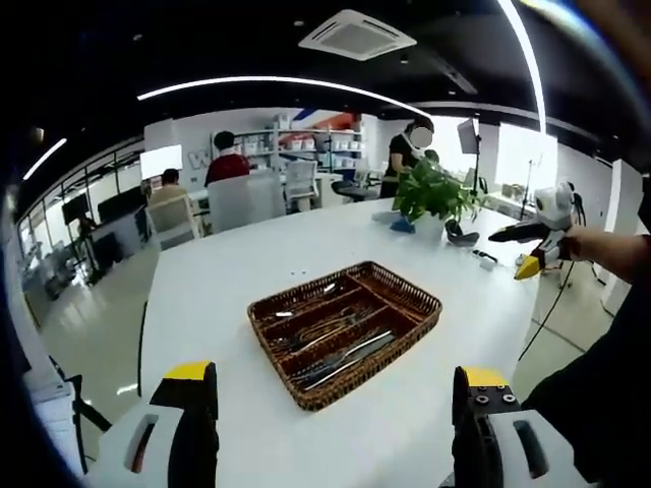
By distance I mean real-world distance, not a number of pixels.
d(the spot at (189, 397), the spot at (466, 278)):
0.72 metres
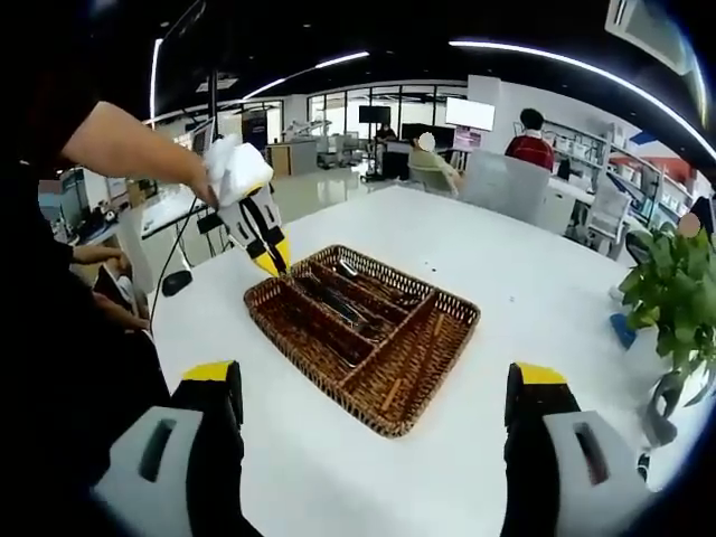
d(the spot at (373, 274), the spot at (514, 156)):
1.96 metres
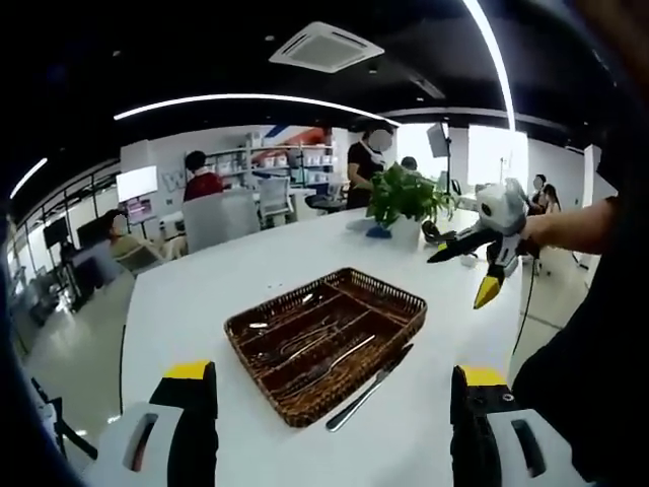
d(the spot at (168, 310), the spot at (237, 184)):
5.24 metres
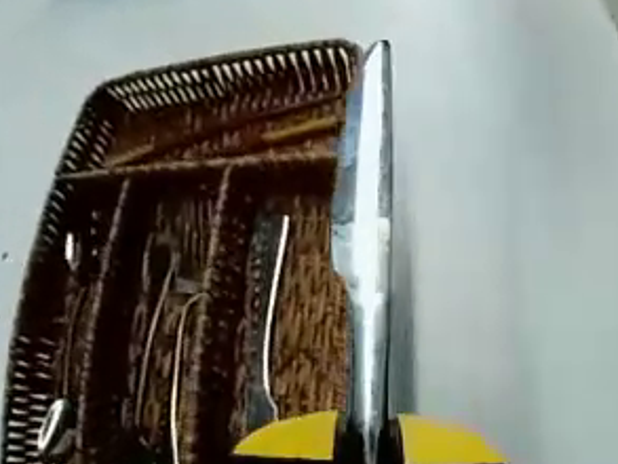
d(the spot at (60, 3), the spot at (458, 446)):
0.82 metres
